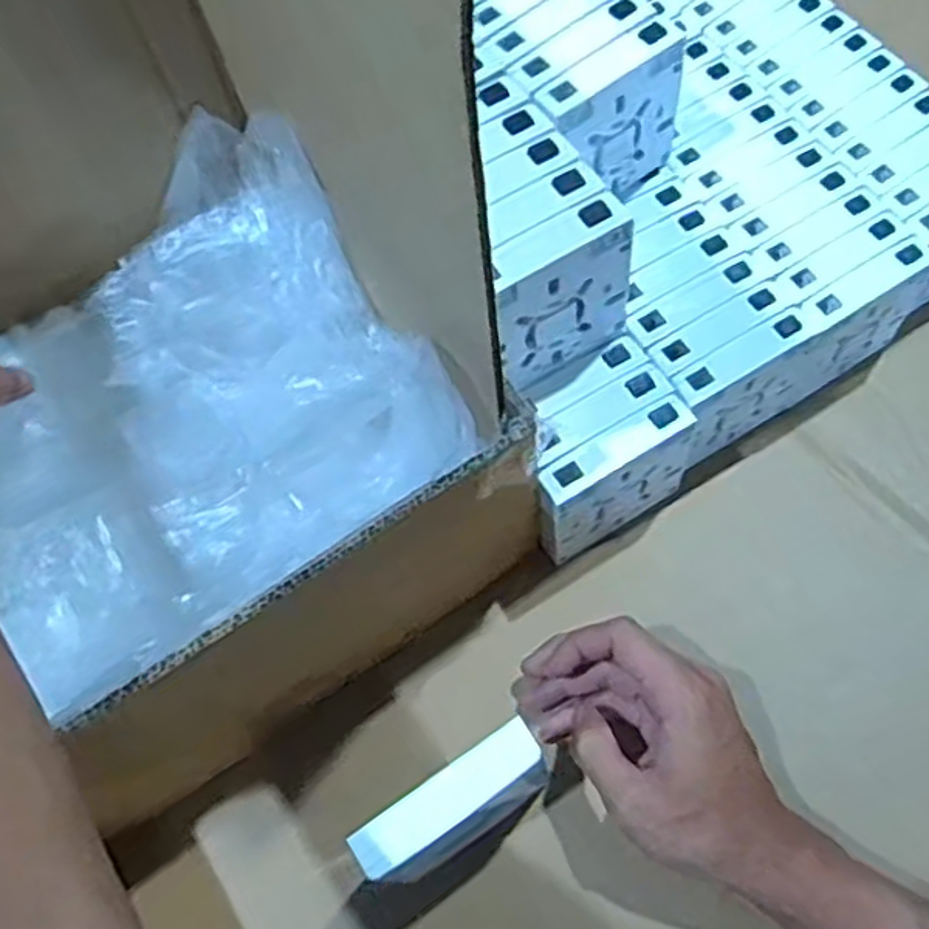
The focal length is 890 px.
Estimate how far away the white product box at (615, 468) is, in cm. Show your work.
Endpoints: (540, 524), (693, 432)
True size ≈ 9.7 cm
Size in the image = √((693 − 540)² + (524 − 432)²) = 179 px
Depth = focal length × true size ÷ size in the image = 890 × 9.7 ÷ 179 = 48.2 cm
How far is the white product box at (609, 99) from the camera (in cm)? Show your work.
Endpoints: (567, 140), (684, 37)
True size ≈ 8.3 cm
Size in the image = √((684 − 567)² + (140 − 37)²) = 156 px
Depth = focal length × true size ÷ size in the image = 890 × 8.3 ÷ 156 = 47.4 cm
